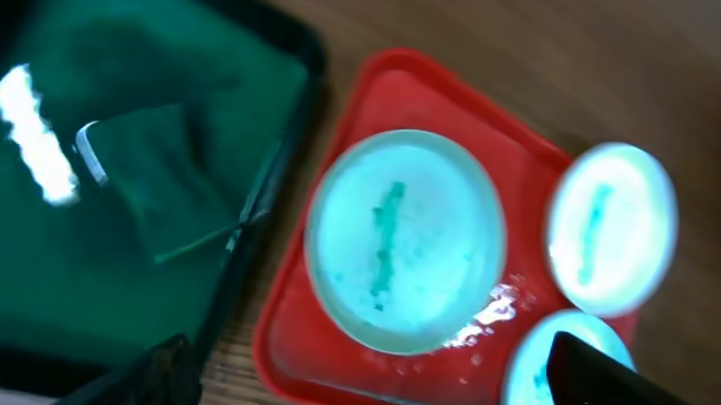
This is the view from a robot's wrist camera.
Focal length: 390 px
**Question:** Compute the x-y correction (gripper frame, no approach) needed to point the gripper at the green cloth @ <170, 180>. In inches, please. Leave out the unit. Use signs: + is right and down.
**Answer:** -5.5, 0.8

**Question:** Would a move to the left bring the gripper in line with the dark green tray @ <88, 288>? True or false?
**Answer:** true

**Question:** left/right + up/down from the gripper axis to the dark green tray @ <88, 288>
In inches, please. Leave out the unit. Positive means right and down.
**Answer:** -7.2, 3.0

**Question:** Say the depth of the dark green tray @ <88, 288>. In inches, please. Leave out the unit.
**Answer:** 9.6

